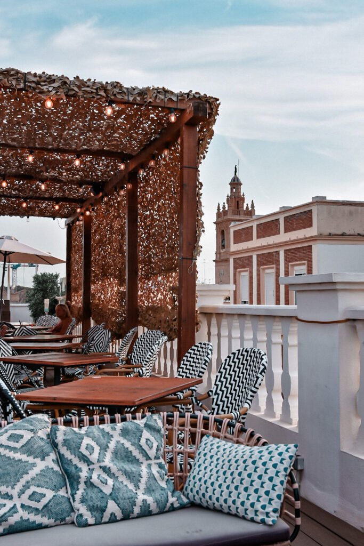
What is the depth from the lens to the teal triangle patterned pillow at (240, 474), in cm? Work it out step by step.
Edges: (193, 460), (286, 486)
Actual span parallel to the image plane ≈ 31.8 cm
Span in the image = √((286 - 193)² + (486 - 460)²) = 97 px
Focal length ≈ 560 px
Distance from the camera = focal length × actual span / span in the image = 560 × 31.8 / 97 = 183.6 cm
